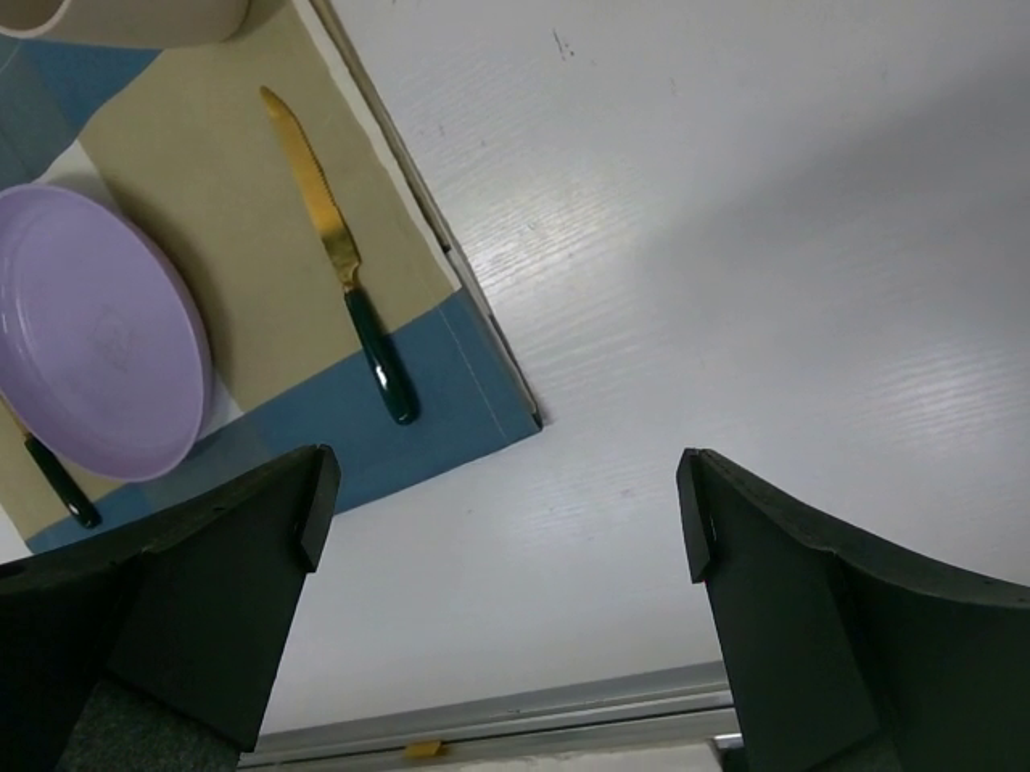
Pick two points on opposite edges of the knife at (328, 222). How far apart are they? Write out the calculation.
Real span: about 19.0 cm
Edges: (279, 98), (409, 424)
Span in pixels = sqrt((409 - 279)^2 + (424 - 98)^2) = 351 px
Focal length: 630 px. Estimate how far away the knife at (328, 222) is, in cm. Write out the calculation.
Depth = focal length * real span / span in pixels = 630 * 19.0 / 351 = 34.1 cm
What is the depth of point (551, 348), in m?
0.336
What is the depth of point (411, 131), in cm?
32.0
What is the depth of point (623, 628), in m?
0.382
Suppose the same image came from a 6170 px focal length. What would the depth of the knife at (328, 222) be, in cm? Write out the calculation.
Depth = focal length * real span / span in pixels = 6170 * 19.0 / 351 = 334.0 cm
